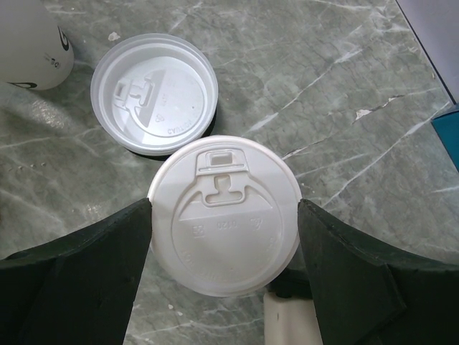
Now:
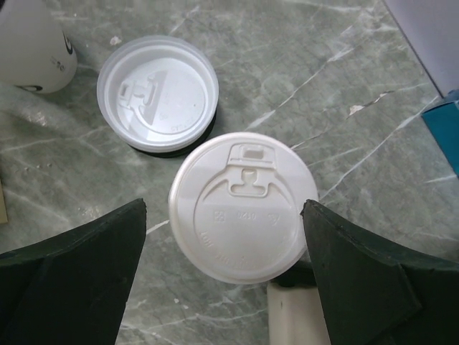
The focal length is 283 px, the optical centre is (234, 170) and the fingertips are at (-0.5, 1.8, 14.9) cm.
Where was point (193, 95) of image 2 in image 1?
[191, 96]
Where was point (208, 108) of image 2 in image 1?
[207, 110]
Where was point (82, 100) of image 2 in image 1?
[79, 98]
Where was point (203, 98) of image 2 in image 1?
[202, 99]
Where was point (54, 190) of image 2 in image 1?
[48, 190]
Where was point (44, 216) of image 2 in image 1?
[37, 217]
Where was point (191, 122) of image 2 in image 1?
[188, 125]
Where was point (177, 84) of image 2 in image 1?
[175, 84]
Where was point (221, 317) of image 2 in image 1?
[216, 325]
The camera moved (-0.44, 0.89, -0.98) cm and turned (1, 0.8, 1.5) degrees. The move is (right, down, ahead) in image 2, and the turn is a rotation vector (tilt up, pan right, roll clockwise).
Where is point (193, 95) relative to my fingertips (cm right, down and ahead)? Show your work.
Same point in image 1: (191, 96)
Lens distortion: small
Corrected for the turn = (191, 96) rotated by (-1, -0.8, -1.5) degrees = (185, 102)
Shift in x = 185 - 193 = -8 px, too small to triangulate
Depth by eye ≈ 23.2 cm
Right of the camera = (x - centre x) * depth / focal length = (193 - 234) * 23.2 / 283 = -3.4 cm
Down from the camera = (y - centre y) * depth / focal length = (95 - 170) * 23.2 / 283 = -6.1 cm
From the fingertips = (right, down, depth) - fingertips = (-3.4, -6.1, 23.2) - (-0.5, 1.8, 14.9) = (-2.9, -7.9, 8.3) cm
Between the fingers? no
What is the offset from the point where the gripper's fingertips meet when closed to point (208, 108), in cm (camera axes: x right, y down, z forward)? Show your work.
Same point in image 1: (207, 110)
Lens distortion: small
Corrected for the turn = (207, 110) rotated by (-1, -0.8, -1.5) degrees = (202, 116)
Shift in y = 116 - 108 = 8 px, too small to triangulate
Depth by eye ≈ 22.6 cm
Right of the camera = (x - centre x) * depth / focal length = (208 - 234) * 22.6 / 283 = -2.1 cm
Down from the camera = (y - centre y) * depth / focal length = (108 - 170) * 22.6 / 283 = -5.0 cm
From the fingertips = (right, down, depth) - fingertips = (-2.1, -5.0, 22.6) - (-0.5, 1.8, 14.9) = (-1.6, -6.8, 7.7) cm
Between the fingers? no
